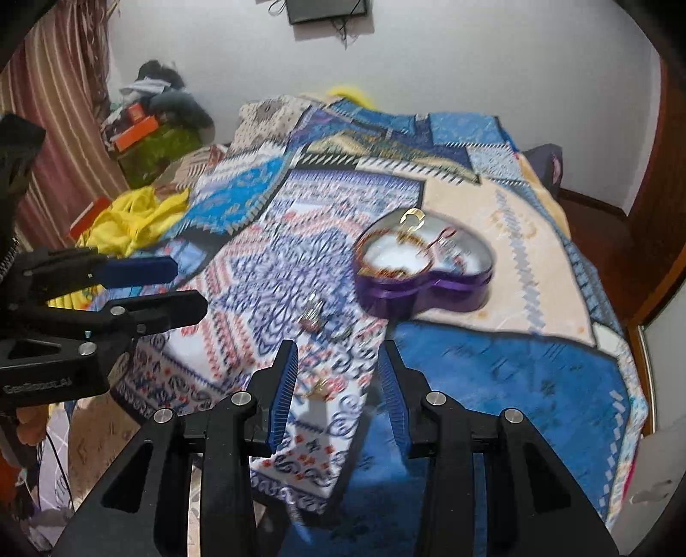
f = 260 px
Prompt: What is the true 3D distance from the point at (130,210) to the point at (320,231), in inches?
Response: My estimate is 24.0 in.

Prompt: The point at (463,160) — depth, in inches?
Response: About 19.6 in.

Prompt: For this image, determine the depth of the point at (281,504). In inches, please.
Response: Roughly 3.7 in from the viewpoint.

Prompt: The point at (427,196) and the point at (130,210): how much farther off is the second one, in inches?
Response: About 10.2 in.

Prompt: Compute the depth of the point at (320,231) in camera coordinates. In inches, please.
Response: 9.9 in or so.

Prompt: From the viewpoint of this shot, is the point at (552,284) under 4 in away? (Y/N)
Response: N

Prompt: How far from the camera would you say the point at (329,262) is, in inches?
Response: Roughly 8.7 in from the viewpoint.

